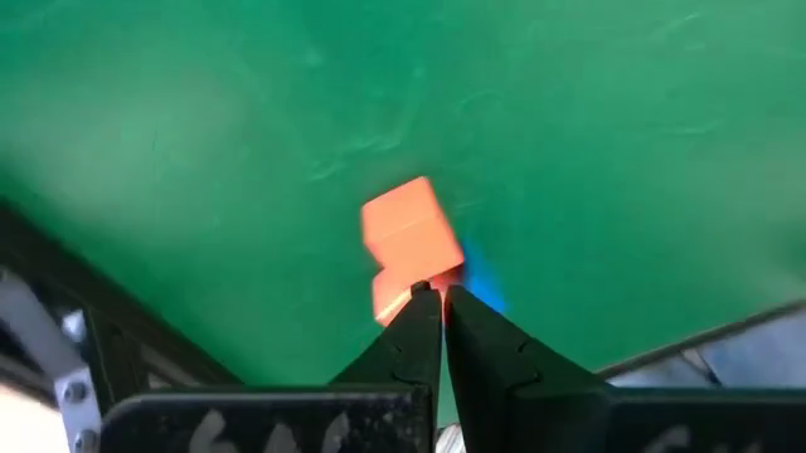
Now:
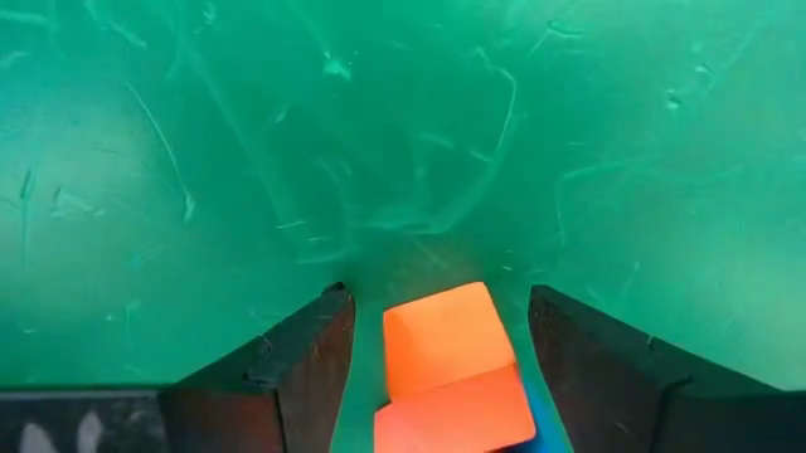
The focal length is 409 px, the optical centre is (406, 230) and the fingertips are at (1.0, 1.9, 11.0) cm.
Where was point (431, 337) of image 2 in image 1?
[393, 210]
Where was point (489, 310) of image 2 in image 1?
[427, 189]
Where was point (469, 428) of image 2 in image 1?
[421, 258]
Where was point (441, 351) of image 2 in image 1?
[396, 219]
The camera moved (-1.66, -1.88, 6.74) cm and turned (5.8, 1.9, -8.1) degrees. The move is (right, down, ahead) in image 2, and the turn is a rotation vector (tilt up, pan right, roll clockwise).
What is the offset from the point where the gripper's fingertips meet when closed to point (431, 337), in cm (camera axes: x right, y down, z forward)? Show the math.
Match in image 1: (393, 210)
Lens distortion: small
With the camera's turn undone = (393, 210) rotated by (-5.8, -1.9, 8.1) degrees = (379, 249)
Parallax in y = 249 − 337 = -88 px
Pixels from centre = 249 − 230 = 19 px
Depth = (focal length × move down − pixels from centre × move ahead) / parallax = (409 × (-1.88) − 19 × 6.74) / (-88) = (-768.92 − 128.06) / (-88) = -896.98 / (-88) = 10.2 cm
Right of the camera = (x − centre x) × depth / focal length = (431 − 406) × 10.2 / 409 = 0.6 cm
Down from the camera = (y − centre y) × depth / focal length = (337 − 230) × 10.2 / 409 = 2.7 cm
Offset = (right, down, depth) − fingertips = (0.6, 2.7, 10.2) − (1.0, 1.9, 11.0) = (-0.4, 0.8, -0.8) cm
Would the fingertips close on that exact spot? yes
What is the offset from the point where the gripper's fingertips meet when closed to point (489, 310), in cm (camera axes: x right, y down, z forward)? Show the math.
Match in image 1: (427, 189)
Lens distortion: small
With the camera's turn undone = (427, 189) rotated by (-5.8, -1.9, 8.1) degrees = (416, 233)
Parallax in y = 233 − 310 = -77 px
Pixels from centre = 233 − 230 = 3 px
Depth = (focal length × move down − pixels from centre × move ahead) / parallax = (409 × (-1.88) − 3 × 6.74) / (-77) = (-768.92 − 20.22) / (-77) = -789.14 / (-77) = 10.2 cm
Right of the camera = (x − centre x) × depth / focal length = (489 − 406) × 10.2 / 409 = 2.1 cm
Down from the camera = (y − centre y) × depth / focal length = (310 − 230) × 10.2 / 409 = 2.0 cm
Offset = (right, down, depth) − fingertips = (2.1, 2.0, 10.2) − (1.0, 1.9, 11.0) = (1.1, 0.1, -0.8) cm
Would the fingertips close on that exact spot? yes
